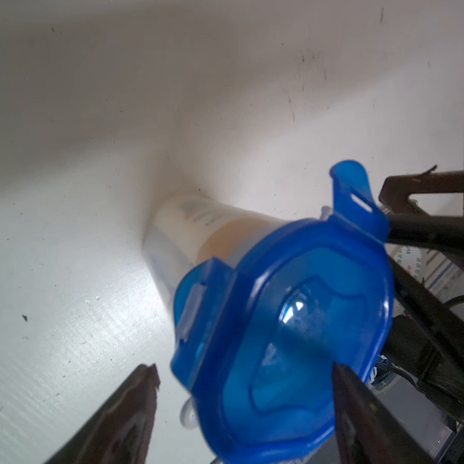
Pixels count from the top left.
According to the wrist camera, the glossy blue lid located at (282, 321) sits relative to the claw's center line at 24 mm up.
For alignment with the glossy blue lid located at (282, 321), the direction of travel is right.
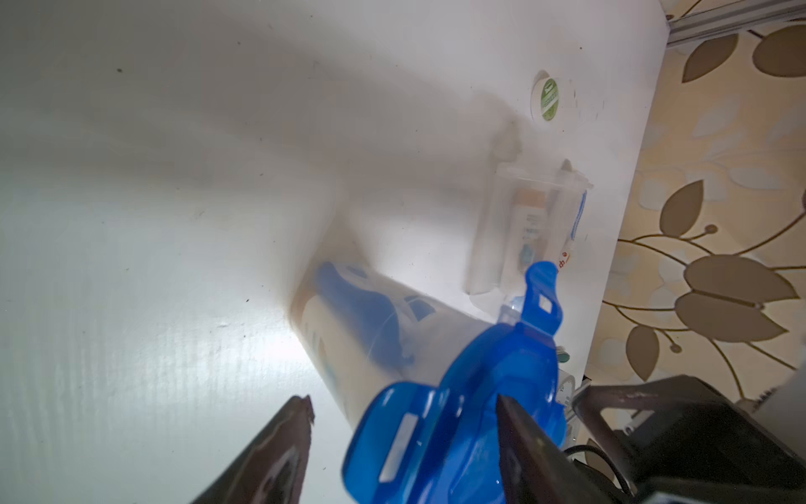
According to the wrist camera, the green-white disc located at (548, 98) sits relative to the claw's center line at 88 mm up.
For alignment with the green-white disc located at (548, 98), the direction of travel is right.
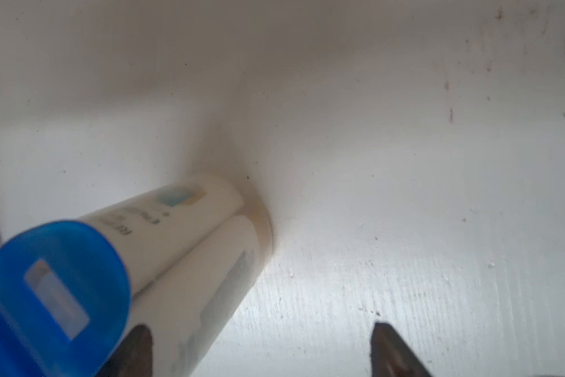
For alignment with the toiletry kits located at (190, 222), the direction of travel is left.
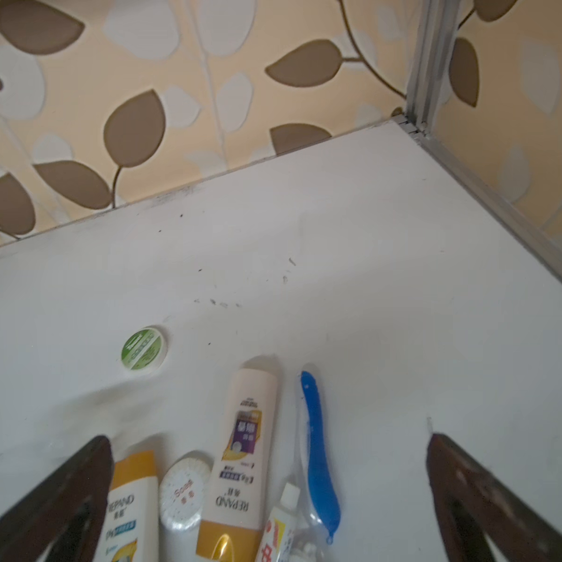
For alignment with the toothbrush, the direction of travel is right.
